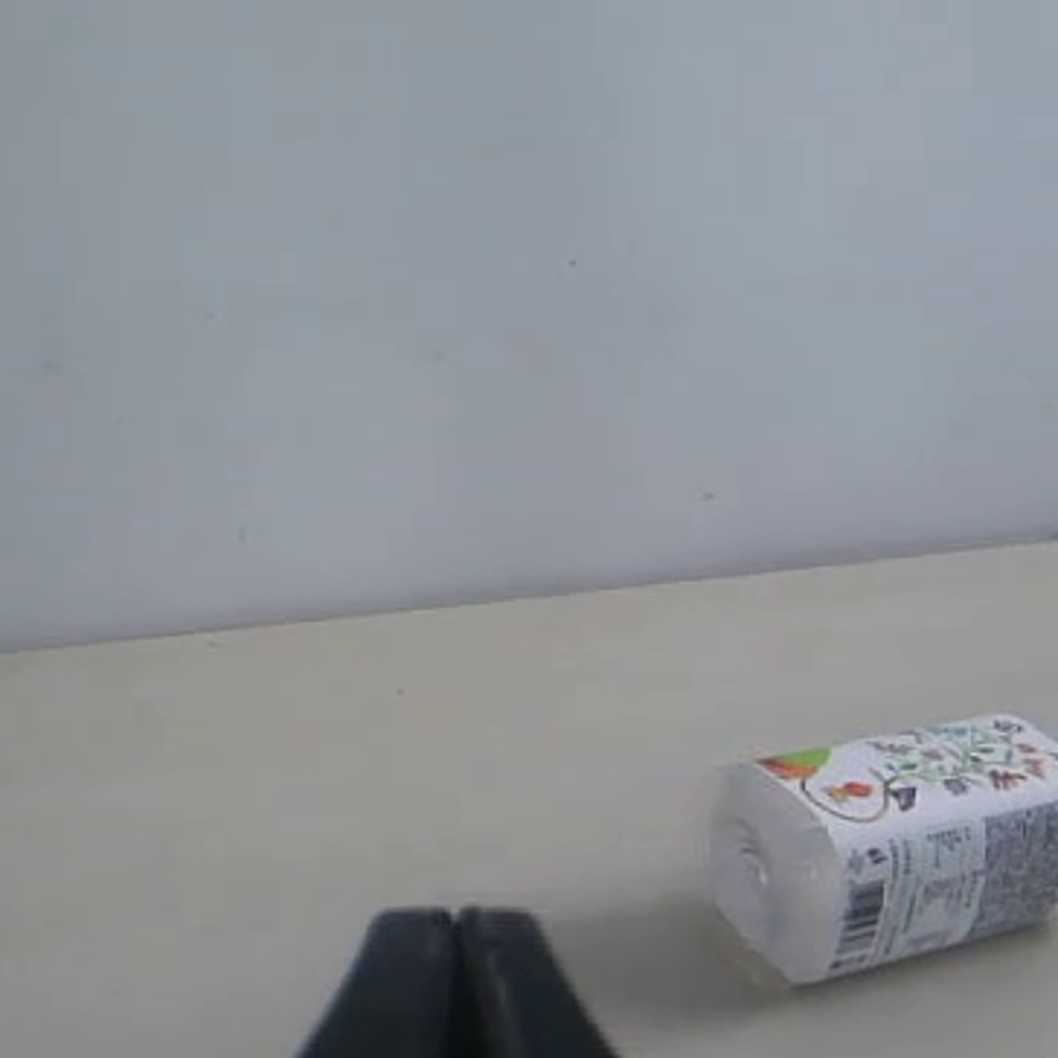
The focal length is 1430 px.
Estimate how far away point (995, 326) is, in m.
0.73
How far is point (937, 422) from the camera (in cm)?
75.4
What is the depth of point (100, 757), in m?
0.56
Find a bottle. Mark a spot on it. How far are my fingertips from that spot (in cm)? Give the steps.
Where the fingertips would meet: at (472, 1014), depth ≈ 12.0 cm
Bottle: at (919, 841), depth ≈ 43.5 cm
Forward = object depth - fingertip depth = 43.5 - 12.0 = 31.5 cm
Right of the fingertips ≈ 14.0 cm
Down from the fingertips ≈ 3.1 cm
Total distance = √(forward² + right² + down²) = √(31.5² + 14.0² + 3.1²) = 34.6 cm
